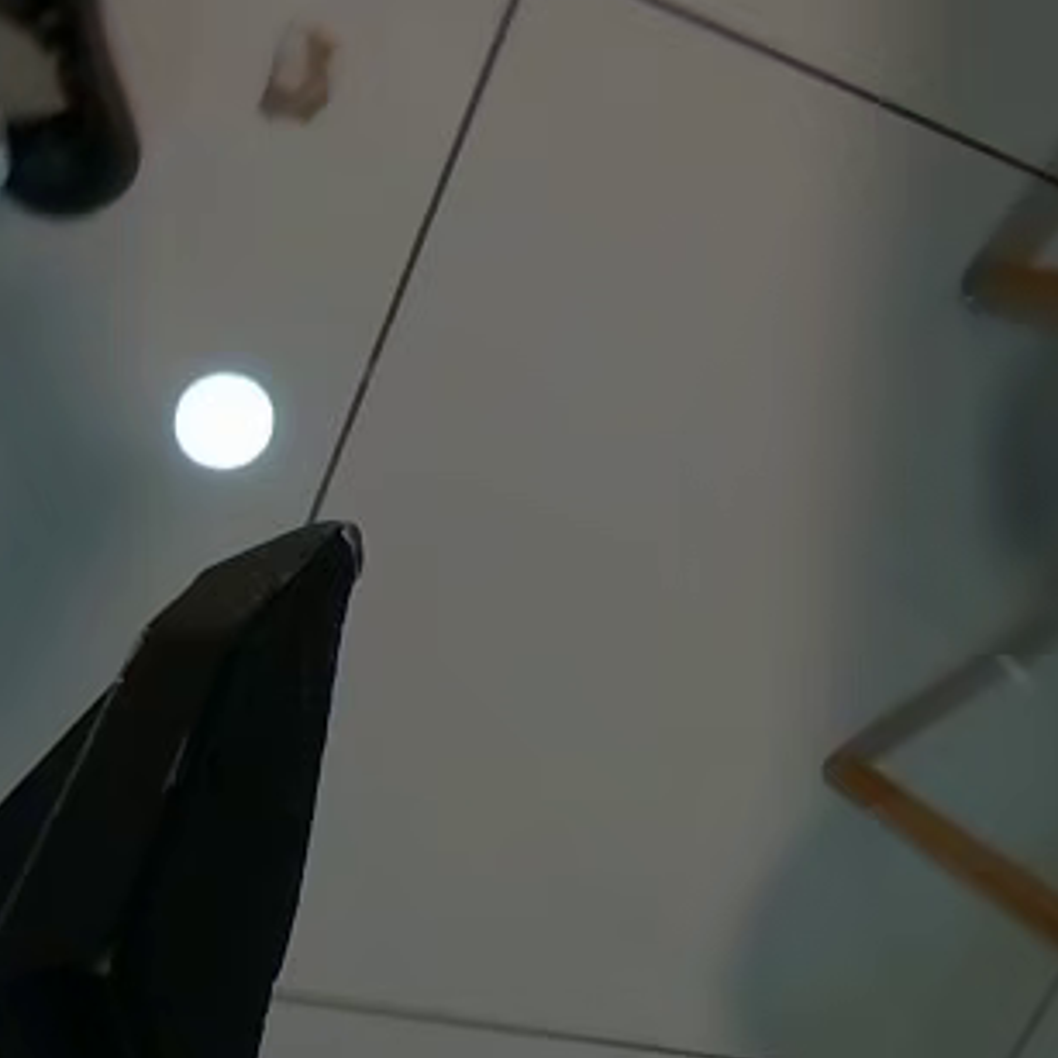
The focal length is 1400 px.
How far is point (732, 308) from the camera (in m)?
0.726
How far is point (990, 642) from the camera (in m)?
0.857
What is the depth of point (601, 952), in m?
0.859
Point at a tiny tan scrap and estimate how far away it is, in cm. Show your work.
Pixel: (294, 70)
Edge pixels: (289, 118), (317, 26)
Size in pixels = sqrt((317 - 289)**2 + (118 - 26)**2) = 96 px
True size ~ 4.3 cm
Depth = focal length * true size / size in pixels = 1400 * 4.3 / 96 = 62.7 cm
